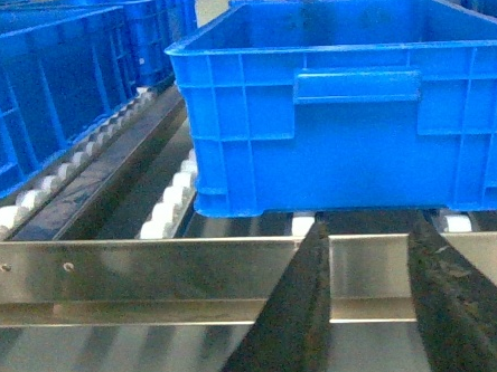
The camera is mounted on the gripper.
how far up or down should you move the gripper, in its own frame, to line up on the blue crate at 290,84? Down by 5.5 cm.
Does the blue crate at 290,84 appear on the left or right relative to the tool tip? Left.
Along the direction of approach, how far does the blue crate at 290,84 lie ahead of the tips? 27.3 cm.
